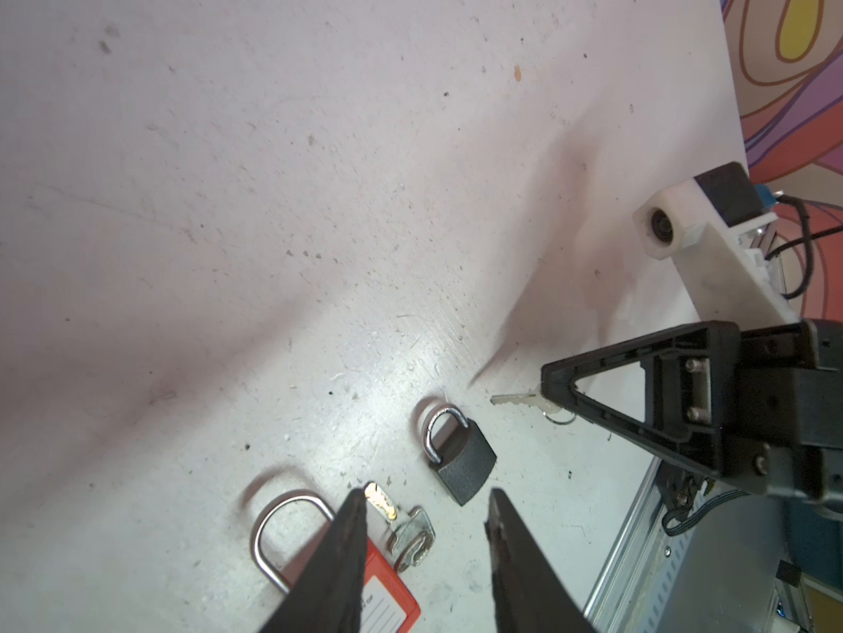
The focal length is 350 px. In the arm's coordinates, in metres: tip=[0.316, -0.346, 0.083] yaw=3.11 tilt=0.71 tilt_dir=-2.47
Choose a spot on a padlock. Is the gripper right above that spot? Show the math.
Padlock: at (463, 462)
Going straight down, the gripper lands at: (332, 431)
Offset right in the image ≈ 0.064 m
Offset up in the image ≈ -0.024 m
Image right, in the arm's axes = (cos(yaw), sin(yaw)) = (cos(3.11), sin(3.11)) = (-1.000, 0.032)
Image up, in the arm's axes = (-sin(yaw), cos(yaw)) = (-0.032, -1.000)
Move = offset right * image right + offset up * image up = 0.064 * (-1.000, 0.032) + (-0.024) * (-0.032, -1.000) = (-0.063, 0.026) m
Target = tip + move = (0.316, -0.346) + (-0.063, 0.026) = (0.253, -0.320) m
Distance to move = sqrt((-0.063)^2 + 0.026^2) = 0.068 m
Lined up (within 0.02 m)? 0.068 >= 0.02, so no
